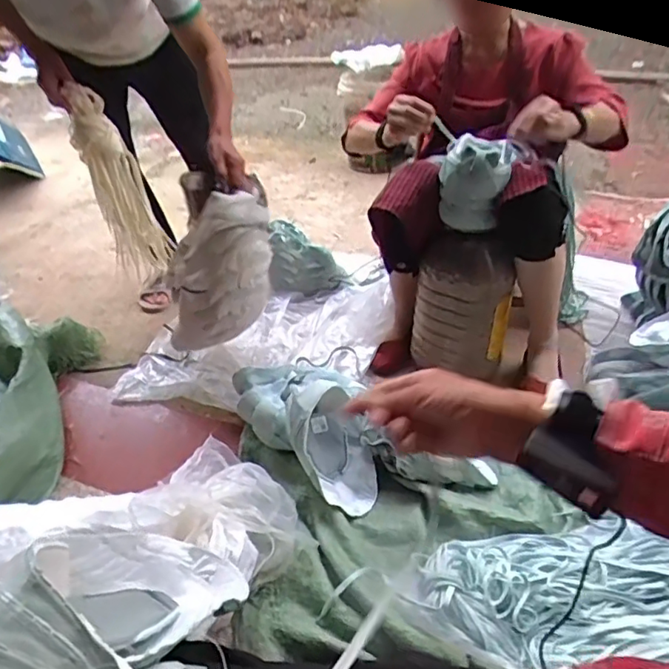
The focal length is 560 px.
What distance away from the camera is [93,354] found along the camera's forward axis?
136.5cm

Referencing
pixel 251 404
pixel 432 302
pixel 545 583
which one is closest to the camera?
pixel 545 583

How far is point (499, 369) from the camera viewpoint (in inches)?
48.62

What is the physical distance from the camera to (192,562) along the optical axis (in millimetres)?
570

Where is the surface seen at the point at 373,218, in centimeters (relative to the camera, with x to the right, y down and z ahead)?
(7.7, -22.9, 110.5)

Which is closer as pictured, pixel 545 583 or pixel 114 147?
pixel 545 583

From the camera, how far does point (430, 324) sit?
1.198m

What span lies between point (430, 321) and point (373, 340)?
19.8 centimetres

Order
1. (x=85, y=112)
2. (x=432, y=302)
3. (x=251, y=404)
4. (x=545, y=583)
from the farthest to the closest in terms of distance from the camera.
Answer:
(x=85, y=112) → (x=432, y=302) → (x=251, y=404) → (x=545, y=583)

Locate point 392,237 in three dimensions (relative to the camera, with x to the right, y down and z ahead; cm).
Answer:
(11.7, -19.5, 112.6)

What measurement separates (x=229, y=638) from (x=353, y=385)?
44.3 cm

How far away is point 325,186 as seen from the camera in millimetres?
2693

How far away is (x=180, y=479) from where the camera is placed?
2.905 feet

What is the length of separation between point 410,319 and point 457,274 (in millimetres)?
219

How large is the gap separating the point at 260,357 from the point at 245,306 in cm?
24.5

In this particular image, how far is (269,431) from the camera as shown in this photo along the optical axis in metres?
0.987

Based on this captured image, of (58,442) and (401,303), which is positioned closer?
(58,442)

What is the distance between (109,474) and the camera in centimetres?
106.1

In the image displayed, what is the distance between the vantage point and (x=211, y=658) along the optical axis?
0.437 m

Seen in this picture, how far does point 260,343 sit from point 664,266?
98.4cm

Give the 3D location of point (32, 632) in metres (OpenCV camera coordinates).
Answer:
(-0.202, 0.200, 0.375)

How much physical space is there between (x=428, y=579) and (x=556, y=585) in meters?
0.180

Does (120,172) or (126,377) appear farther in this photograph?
(120,172)
